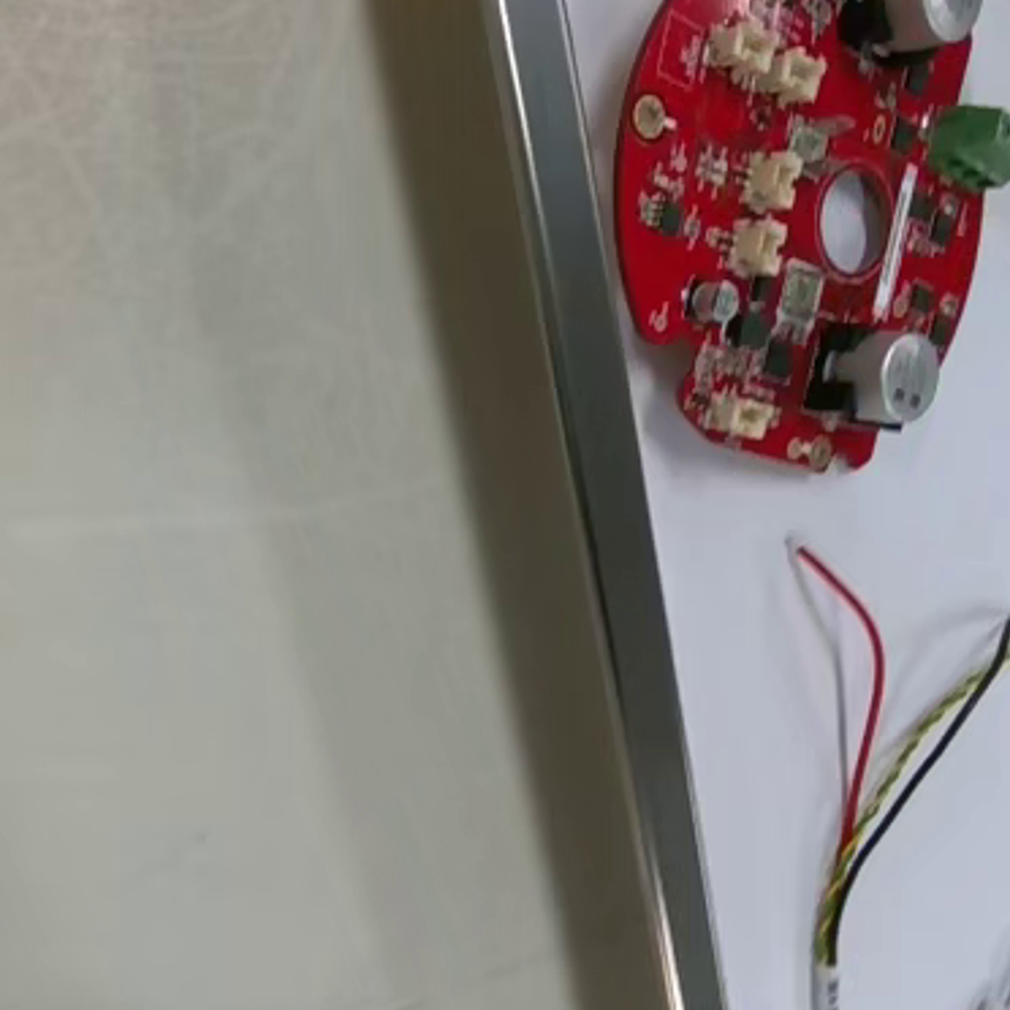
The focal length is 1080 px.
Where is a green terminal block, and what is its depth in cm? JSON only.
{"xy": [962, 145], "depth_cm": 19.1}
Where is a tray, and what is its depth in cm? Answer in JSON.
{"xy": [734, 777], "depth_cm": 22.0}
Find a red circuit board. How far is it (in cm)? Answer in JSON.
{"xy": [677, 210], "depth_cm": 17.4}
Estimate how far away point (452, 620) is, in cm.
18.5
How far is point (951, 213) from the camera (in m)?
0.200
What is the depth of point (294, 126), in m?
0.156
